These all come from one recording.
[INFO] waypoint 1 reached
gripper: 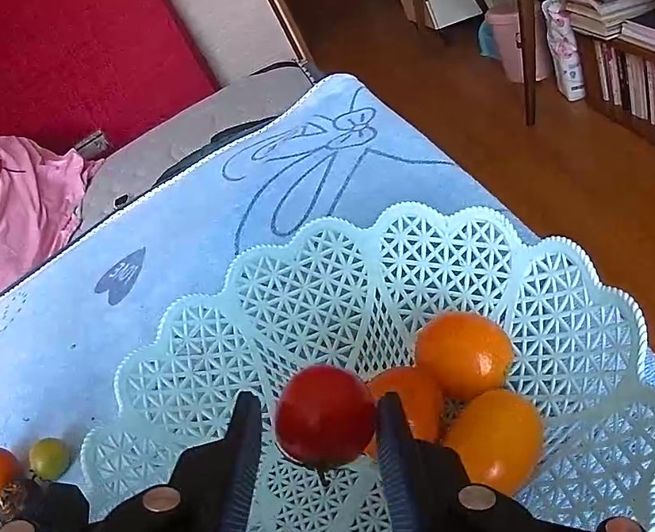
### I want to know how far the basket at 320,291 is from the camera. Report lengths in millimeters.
about 244 millimeters

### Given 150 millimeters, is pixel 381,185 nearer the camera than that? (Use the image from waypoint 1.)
no

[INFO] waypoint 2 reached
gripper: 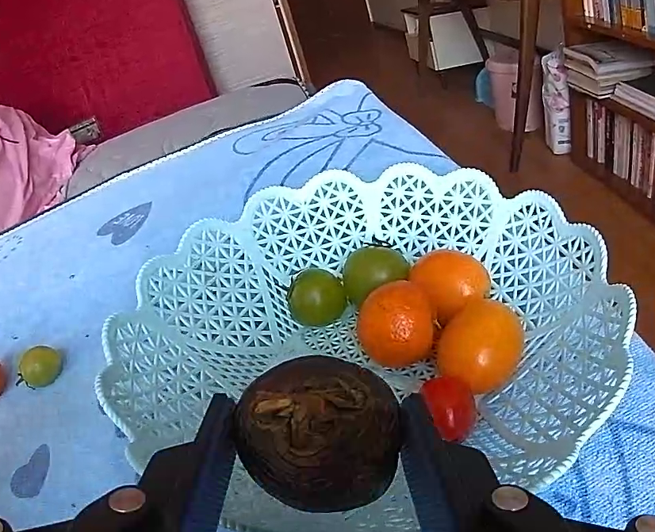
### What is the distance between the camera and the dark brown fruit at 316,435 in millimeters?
about 102 millimeters

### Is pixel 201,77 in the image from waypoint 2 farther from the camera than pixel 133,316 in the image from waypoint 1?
yes

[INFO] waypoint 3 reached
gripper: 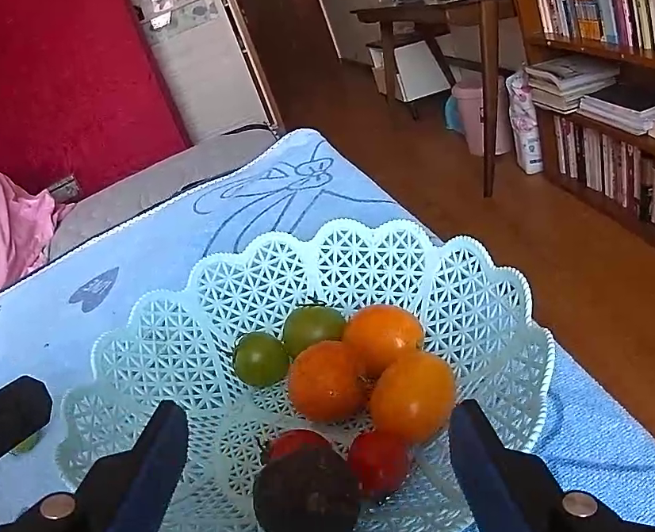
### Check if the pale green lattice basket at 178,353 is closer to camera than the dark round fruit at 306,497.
no

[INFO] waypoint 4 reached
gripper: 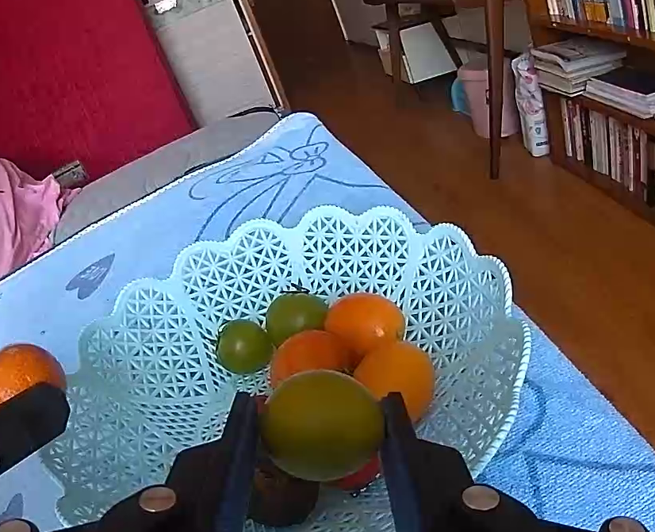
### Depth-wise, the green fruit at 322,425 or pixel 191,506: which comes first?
pixel 191,506

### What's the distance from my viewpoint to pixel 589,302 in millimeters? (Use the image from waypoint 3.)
about 1172 millimeters

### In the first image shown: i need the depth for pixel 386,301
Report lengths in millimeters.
about 237 millimeters

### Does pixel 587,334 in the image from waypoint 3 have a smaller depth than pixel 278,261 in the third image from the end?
no

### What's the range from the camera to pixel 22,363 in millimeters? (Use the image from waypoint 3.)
about 381 millimeters

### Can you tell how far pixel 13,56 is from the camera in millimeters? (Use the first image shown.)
about 2457 millimeters

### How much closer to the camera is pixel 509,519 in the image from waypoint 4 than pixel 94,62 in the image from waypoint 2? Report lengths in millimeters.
2574 millimeters

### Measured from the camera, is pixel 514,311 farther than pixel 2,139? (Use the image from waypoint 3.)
no

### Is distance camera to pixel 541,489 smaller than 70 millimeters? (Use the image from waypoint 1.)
no

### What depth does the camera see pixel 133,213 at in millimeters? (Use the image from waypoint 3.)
about 1753 millimeters

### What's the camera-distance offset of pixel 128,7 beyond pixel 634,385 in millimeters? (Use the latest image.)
about 1632 millimeters

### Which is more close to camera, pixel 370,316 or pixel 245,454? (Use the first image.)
pixel 245,454

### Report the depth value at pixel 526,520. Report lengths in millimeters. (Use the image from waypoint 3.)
about 69 millimeters

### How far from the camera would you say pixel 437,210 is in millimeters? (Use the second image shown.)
about 265 millimeters

